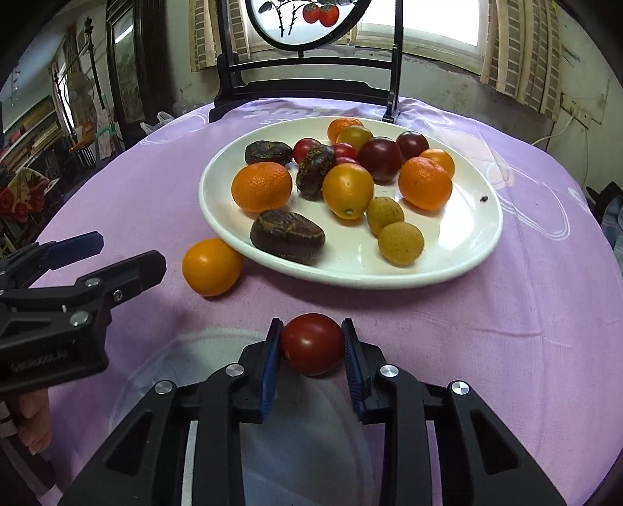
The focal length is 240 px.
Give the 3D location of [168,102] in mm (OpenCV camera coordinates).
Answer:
(-913, -1028, 1049)

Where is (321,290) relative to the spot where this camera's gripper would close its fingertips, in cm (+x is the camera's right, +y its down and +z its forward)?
(0.4, -2.1, 1.6)

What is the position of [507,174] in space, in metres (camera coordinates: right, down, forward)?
(0.263, -0.122, 0.226)

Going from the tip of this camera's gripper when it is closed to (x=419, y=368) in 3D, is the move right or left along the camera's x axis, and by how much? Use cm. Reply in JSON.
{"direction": "right", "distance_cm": 5.7}

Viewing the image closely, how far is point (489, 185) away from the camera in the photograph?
0.167 m

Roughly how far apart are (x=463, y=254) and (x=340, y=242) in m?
0.084

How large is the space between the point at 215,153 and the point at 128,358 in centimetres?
25.8

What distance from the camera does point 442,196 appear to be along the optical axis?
16.0 centimetres

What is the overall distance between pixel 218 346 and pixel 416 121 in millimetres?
430

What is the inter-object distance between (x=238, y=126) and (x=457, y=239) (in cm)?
34.6

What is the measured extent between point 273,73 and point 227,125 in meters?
0.849

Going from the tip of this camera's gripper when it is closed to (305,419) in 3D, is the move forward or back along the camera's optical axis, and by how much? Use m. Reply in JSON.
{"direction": "back", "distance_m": 0.029}

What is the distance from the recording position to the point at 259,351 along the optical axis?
92mm

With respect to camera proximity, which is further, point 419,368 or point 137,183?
point 137,183

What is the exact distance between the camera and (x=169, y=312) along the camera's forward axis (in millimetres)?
137

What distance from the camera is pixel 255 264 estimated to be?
158 millimetres

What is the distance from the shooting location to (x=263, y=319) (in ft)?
0.439

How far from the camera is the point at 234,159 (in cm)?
21.1

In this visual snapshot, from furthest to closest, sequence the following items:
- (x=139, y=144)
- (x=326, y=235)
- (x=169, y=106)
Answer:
(x=169, y=106) > (x=139, y=144) > (x=326, y=235)

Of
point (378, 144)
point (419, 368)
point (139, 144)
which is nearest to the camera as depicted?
point (419, 368)

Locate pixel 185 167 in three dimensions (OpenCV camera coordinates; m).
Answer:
(-0.161, -0.123, 0.255)

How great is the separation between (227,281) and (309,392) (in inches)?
2.99

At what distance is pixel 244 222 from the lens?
16.9cm

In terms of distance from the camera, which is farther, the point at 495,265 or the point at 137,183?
the point at 137,183

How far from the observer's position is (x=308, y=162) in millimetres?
168

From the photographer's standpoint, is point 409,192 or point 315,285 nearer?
point 315,285

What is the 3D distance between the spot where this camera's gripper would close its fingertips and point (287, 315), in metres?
0.018
